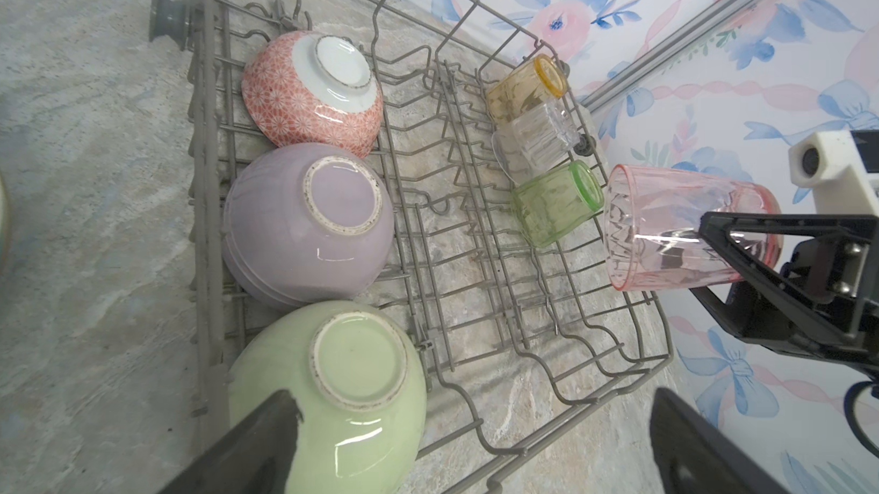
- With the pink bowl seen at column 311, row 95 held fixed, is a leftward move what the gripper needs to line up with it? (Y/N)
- Y
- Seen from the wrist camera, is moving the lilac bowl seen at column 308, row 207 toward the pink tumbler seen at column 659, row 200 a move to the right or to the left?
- right
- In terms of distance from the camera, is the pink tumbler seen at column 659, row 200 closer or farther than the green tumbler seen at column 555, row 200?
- closer
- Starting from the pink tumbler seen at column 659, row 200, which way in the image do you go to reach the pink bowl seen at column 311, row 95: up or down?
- up
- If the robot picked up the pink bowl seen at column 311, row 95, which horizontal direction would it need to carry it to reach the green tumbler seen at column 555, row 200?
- right
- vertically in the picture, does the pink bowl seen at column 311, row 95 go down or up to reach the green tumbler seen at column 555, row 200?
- down
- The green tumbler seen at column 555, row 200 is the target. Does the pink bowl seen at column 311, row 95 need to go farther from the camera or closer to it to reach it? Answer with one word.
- farther
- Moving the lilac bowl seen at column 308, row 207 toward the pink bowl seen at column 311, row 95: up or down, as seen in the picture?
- up
